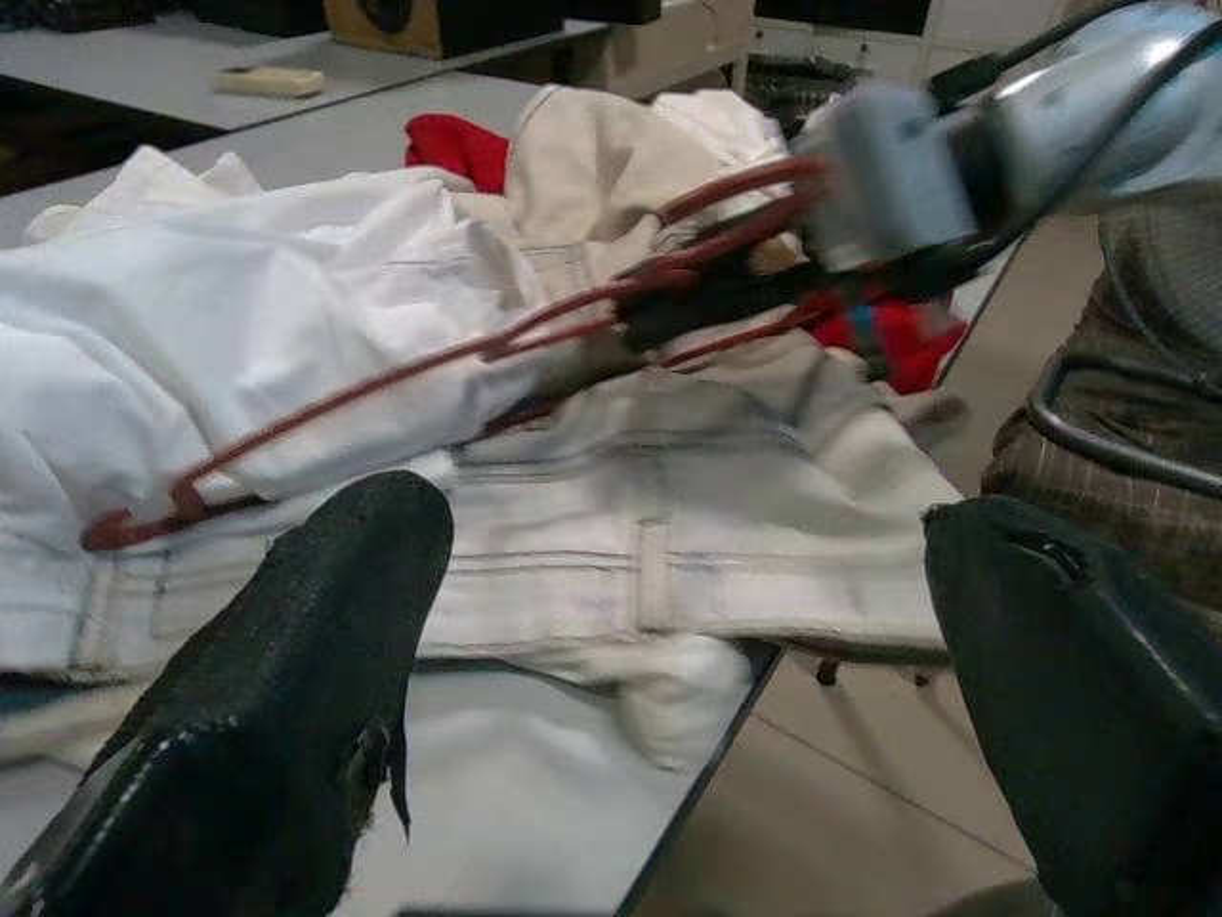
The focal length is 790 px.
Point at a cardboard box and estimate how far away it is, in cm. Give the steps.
Location: (461, 37)
Endpoints: (331, 29), (560, 29)
Size in the image = 560 - 331 = 229 px
Real size ~ 30.0 cm
Depth = focal length * real size / size in the image = 790 * 30.0 / 229 = 103.5 cm
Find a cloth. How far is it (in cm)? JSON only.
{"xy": [443, 142], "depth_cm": 60.0}
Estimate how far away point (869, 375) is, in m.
0.38
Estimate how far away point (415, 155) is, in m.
0.61
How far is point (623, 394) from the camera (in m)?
0.33
